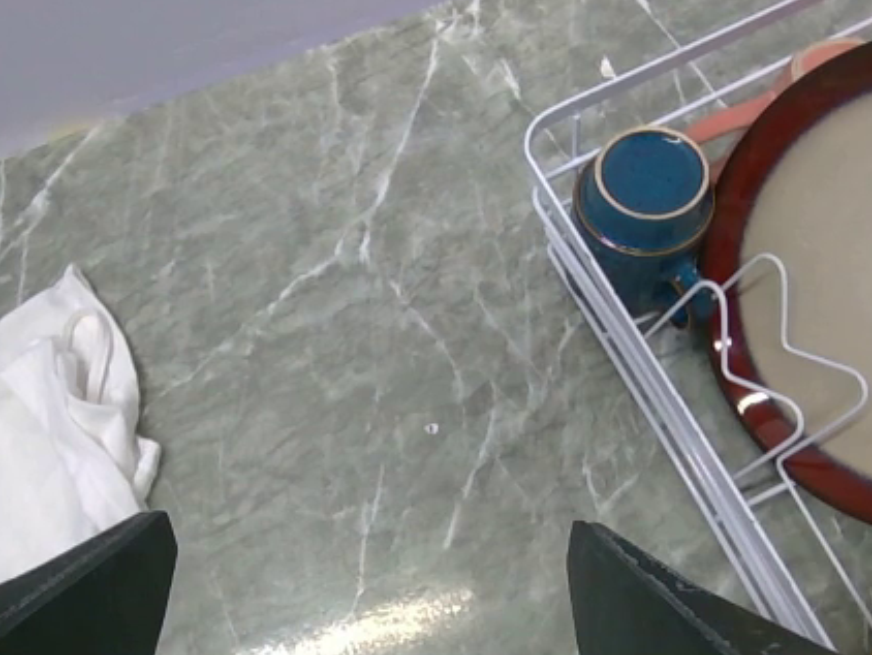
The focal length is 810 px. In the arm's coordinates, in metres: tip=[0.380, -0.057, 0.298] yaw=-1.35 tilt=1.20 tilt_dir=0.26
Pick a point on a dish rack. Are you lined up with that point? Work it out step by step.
Dish rack: at (813, 546)
Going straight down, the gripper lands at: (448, 647)
Error right in the picture ≈ 0.188 m
Error up in the picture ≈ 0.050 m
Picture right, in the arm's axes = (cos(yaw), sin(yaw)) = (cos(-1.35), sin(-1.35)) = (0.219, -0.976)
Picture up, in the arm's axes = (-sin(yaw), cos(yaw)) = (0.976, 0.219)
Move = error right × picture right + error up × picture up = 0.188 × (0.219, -0.976) + 0.050 × (0.976, 0.219) = (0.090, -0.173) m
New position = tip + move = (0.380, -0.057) + (0.090, -0.173) = (0.470, -0.230) m
Length of the move = √(0.090² + (-0.173)²) = 0.195 m
Lined up (within 0.02 m)? 0.195 ≥ 0.02, so no
